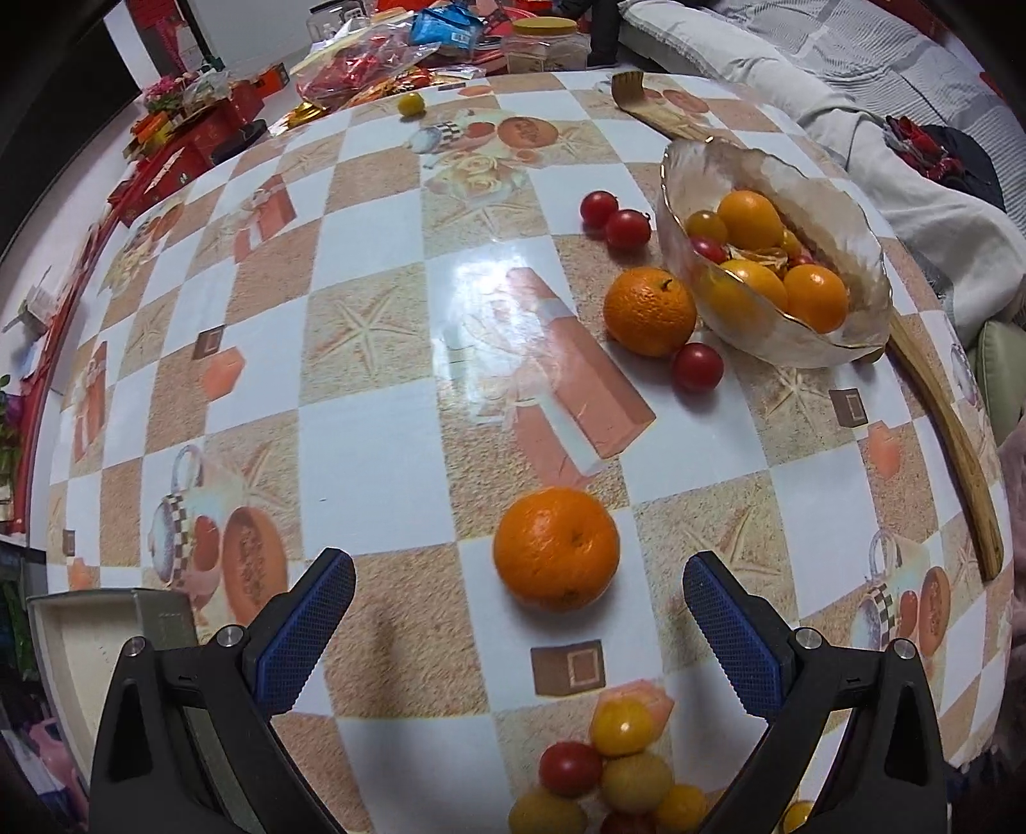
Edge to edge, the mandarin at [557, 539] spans 4 cm.
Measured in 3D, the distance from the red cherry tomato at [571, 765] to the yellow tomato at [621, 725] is 2 cm.
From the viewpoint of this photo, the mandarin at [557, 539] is 11 cm away.
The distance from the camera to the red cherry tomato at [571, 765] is 10 cm.
